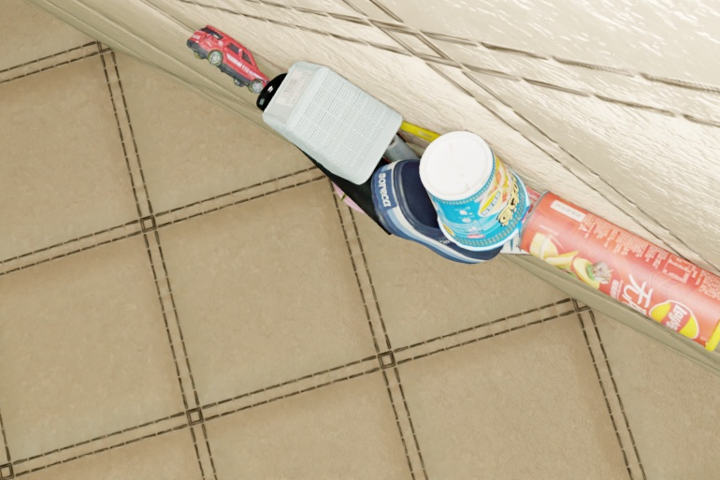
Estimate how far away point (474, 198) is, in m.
0.789
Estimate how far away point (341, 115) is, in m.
0.878
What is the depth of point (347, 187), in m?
1.062
